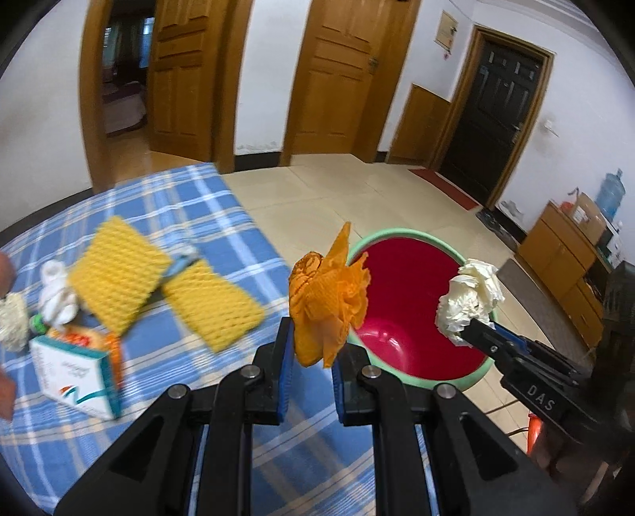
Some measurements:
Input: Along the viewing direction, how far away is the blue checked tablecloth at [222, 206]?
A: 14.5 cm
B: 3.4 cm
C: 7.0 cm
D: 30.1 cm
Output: D
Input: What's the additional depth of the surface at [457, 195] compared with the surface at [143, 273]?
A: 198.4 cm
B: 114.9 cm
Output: A
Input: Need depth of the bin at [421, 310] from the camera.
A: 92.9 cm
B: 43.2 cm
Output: B
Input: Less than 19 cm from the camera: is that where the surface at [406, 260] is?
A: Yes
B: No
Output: B
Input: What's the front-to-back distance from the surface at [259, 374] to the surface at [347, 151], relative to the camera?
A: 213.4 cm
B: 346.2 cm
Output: A
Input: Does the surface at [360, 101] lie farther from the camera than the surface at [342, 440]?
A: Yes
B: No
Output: A
